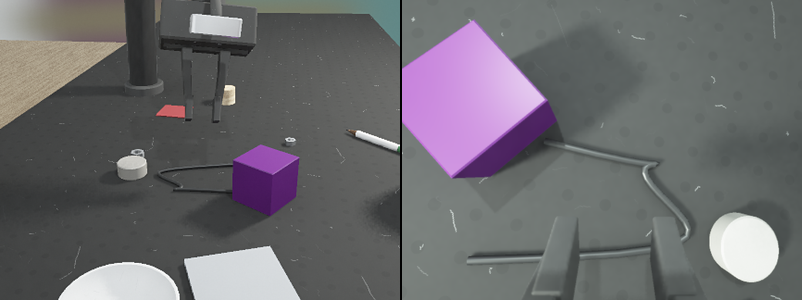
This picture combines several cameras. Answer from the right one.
up or down in the cam view to aim at the cylinder seen at (744,246)
down
How distant is the block seen at (467,104) from the gripper fingertips (centimetres)? Roughly is fine.
10
Relative to my gripper, is the cylinder seen at (744,246) on the left or the right?
right
